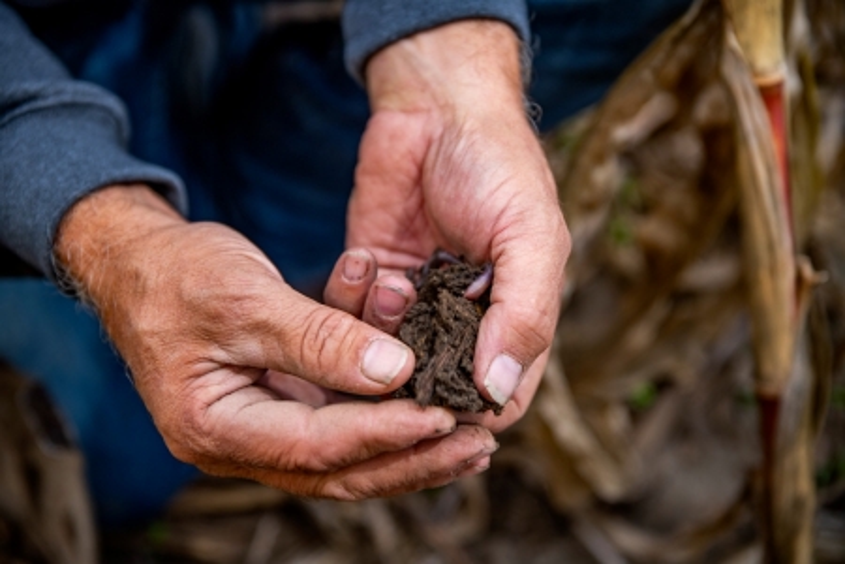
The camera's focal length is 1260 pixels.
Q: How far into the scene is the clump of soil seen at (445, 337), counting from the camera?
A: The camera is separated from the clump of soil seen at (445, 337) by 512 millimeters.
